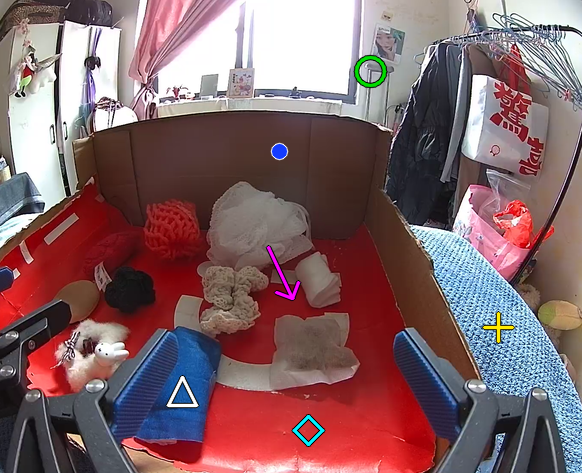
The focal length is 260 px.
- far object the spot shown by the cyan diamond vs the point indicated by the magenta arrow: point indicated by the magenta arrow
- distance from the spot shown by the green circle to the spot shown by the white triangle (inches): 73.3
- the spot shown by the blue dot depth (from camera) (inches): 10.1
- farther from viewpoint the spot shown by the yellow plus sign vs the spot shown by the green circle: spot shown by the green circle
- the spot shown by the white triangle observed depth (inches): 4.5
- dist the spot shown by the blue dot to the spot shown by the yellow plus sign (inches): 11.1
